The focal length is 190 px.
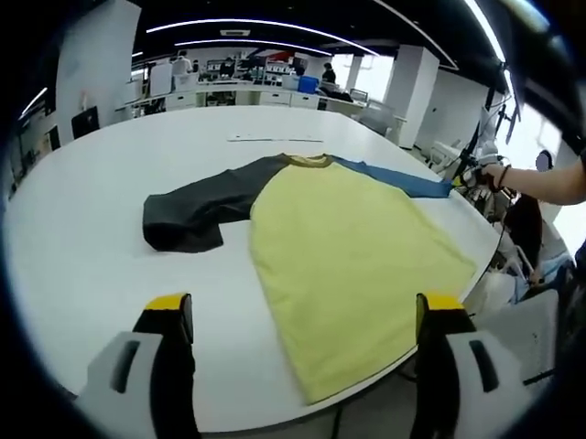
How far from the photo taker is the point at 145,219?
18.7 cm

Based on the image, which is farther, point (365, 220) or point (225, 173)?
point (225, 173)

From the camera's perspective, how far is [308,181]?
1.196 feet

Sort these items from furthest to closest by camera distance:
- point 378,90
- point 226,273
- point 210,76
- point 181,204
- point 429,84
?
point 378,90 > point 210,76 > point 429,84 > point 181,204 > point 226,273

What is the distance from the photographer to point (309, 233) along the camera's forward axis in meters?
0.263

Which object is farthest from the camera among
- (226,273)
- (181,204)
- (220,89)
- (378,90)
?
(378,90)

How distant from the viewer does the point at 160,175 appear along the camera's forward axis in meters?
0.314

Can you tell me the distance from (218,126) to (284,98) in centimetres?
193.8

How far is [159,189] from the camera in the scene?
11.07 inches

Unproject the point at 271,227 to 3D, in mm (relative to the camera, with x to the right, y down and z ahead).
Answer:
(-40, 16, 259)

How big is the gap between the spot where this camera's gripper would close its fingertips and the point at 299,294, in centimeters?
7.7

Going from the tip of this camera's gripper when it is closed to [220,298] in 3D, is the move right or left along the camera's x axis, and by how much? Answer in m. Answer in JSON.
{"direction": "left", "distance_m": 0.081}

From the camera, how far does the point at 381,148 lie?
2.239 feet

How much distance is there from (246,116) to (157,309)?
800mm

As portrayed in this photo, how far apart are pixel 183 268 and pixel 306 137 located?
533mm

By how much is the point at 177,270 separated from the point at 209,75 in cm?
566.6

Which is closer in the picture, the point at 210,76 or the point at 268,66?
the point at 210,76

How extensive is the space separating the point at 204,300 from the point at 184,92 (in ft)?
7.709

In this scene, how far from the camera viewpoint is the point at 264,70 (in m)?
4.514

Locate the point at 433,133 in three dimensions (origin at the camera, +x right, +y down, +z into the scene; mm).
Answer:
(3441, -2114, 3849)

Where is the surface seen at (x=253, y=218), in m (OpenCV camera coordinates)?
(-0.068, 0.004, 0.265)

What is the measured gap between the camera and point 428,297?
0.085 meters

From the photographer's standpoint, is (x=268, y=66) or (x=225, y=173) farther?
(x=268, y=66)

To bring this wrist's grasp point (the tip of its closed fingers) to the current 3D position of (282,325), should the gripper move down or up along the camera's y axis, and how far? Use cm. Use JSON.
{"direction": "down", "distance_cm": 5.6}

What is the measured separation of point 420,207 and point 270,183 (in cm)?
34.2

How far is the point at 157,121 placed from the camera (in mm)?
611

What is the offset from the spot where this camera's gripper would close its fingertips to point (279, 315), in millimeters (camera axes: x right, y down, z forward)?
(-19, 49, 49)
